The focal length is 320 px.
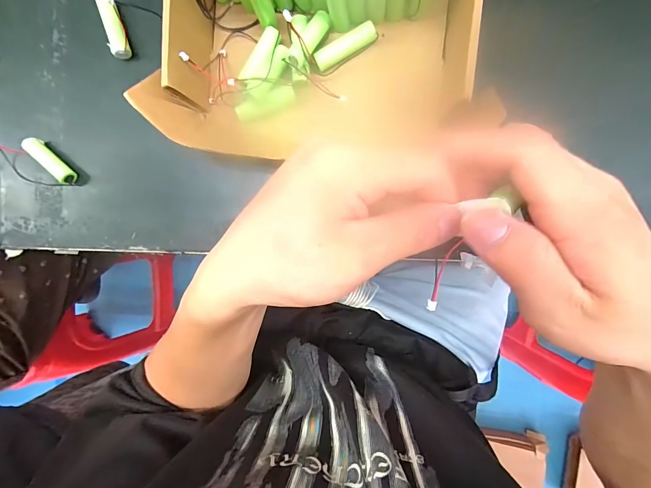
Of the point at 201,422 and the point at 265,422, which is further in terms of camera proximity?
the point at 265,422

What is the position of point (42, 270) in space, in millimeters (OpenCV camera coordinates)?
(-504, 48, 578)

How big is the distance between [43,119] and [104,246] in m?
0.132

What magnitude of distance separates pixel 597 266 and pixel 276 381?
282 mm

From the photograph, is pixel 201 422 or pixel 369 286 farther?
pixel 369 286

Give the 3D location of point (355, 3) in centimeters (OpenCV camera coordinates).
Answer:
(2.3, -18.4, 24.8)

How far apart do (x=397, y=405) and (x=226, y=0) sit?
366mm

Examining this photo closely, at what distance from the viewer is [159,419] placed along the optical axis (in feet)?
0.727

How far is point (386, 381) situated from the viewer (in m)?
0.285

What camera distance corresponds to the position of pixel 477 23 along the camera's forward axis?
0.197 meters

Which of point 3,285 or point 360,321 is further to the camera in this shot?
point 3,285

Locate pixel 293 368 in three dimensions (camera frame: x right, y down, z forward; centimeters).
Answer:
(-3.1, 12.2, 31.7)

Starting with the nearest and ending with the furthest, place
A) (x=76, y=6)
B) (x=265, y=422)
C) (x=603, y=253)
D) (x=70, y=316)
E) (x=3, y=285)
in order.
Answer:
(x=603, y=253) → (x=265, y=422) → (x=76, y=6) → (x=3, y=285) → (x=70, y=316)

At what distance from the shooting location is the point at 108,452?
204 millimetres

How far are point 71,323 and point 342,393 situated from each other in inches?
28.51

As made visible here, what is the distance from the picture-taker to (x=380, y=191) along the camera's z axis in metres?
0.140

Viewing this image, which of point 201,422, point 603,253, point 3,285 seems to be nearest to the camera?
point 603,253

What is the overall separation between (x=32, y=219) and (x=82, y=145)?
0.087m

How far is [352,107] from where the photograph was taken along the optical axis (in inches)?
10.39

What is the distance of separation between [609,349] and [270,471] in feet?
0.626

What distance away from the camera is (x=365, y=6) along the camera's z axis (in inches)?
9.79

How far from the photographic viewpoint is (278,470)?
0.202 m

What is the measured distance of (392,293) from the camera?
1.484 ft
